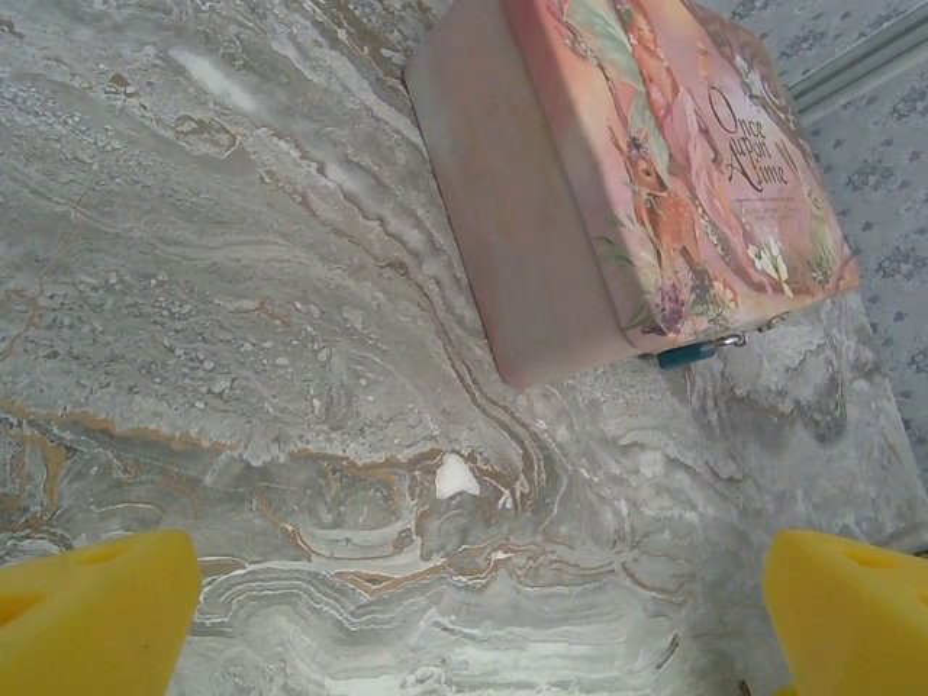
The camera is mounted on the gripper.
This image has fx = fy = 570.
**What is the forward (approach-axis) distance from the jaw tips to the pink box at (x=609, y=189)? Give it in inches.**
5.4

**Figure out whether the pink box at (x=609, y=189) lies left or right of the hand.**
right

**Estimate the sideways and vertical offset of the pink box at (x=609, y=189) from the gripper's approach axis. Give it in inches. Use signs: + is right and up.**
1.8, 1.4

